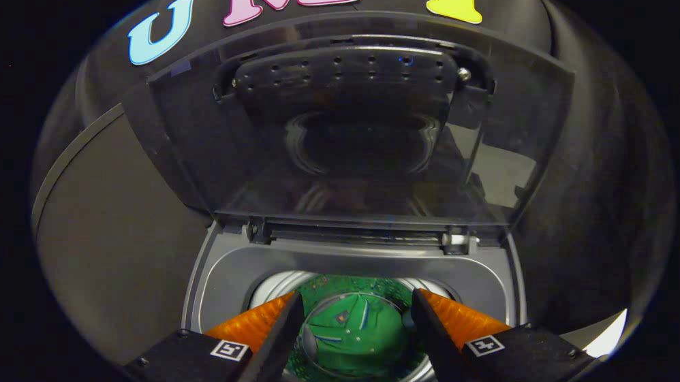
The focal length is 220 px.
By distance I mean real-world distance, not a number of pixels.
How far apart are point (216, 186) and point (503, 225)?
36.5 cm

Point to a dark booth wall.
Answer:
(596, 176)

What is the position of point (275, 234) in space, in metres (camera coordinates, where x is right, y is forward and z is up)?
(-0.083, 0.268, -0.063)

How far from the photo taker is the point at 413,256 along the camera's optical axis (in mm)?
221

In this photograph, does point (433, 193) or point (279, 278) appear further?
point (279, 278)

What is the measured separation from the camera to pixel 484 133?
0.482ft

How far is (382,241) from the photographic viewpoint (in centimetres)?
24.1

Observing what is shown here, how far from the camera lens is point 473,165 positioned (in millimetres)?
171

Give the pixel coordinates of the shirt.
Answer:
(355, 336)

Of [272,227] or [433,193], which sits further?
[272,227]

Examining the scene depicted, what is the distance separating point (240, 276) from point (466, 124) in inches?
12.28

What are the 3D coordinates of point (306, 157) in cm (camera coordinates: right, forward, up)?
(-3.0, 19.1, 3.4)

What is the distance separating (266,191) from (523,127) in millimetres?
266

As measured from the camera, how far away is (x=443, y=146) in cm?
16.3

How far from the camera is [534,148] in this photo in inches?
5.56

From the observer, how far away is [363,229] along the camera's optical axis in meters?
0.249

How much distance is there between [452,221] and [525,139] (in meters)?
0.133

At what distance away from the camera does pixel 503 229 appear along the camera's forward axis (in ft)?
0.722

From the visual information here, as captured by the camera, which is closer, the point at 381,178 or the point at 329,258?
the point at 381,178
